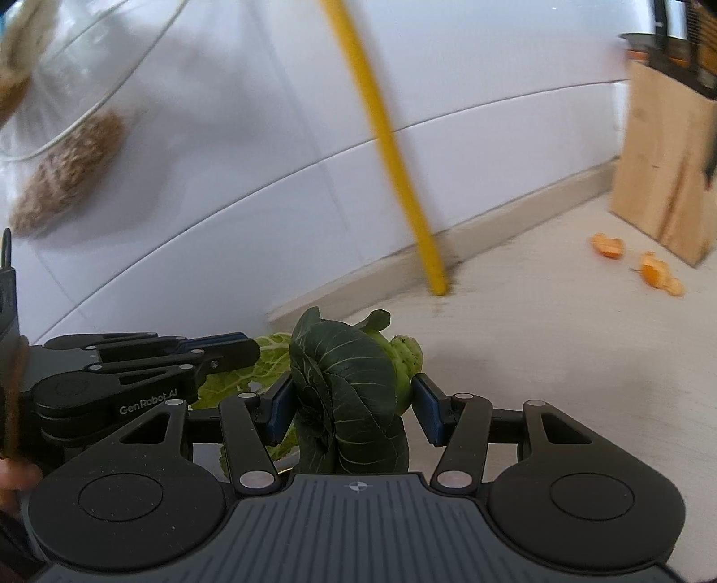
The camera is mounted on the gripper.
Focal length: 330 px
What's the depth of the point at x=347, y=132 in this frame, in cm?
28.4 centimetres
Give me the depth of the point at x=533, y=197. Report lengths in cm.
36.2 centimetres
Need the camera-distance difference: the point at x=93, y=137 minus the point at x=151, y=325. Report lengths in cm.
-14.2 centimetres
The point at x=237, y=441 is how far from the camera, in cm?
7.1 centimetres
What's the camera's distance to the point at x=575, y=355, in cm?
23.9 centimetres
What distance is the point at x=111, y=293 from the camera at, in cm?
29.6 centimetres
